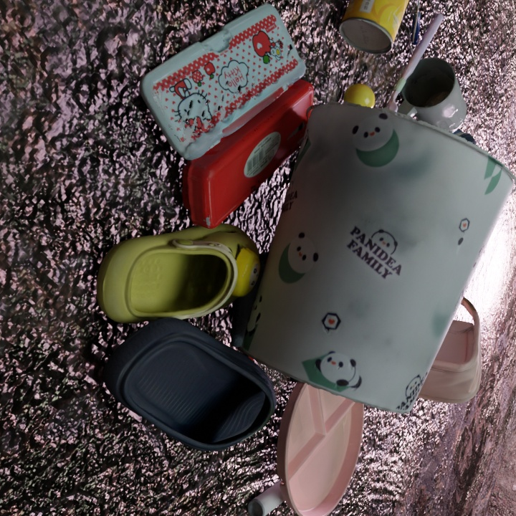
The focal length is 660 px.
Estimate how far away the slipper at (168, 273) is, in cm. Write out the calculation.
Edge pixels: (96, 290), (259, 260)
Actual size across the line of sight: about 15.1 cm
Size in the image = sqrt((259 - 96)^2 + (290 - 260)^2) = 166 px
Depth = focal length * actual size / size in the image = 660 * 15.1 / 166 = 60.0 cm
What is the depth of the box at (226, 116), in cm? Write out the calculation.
Edge pixels: (188, 46), (259, 186)
Actual size across the line of sight: about 15.0 cm
Size in the image = sqrt((259 - 188)^2 + (186 - 46)^2) = 157 px
Depth = focal length * actual size / size in the image = 660 * 15.0 / 157 = 63.1 cm
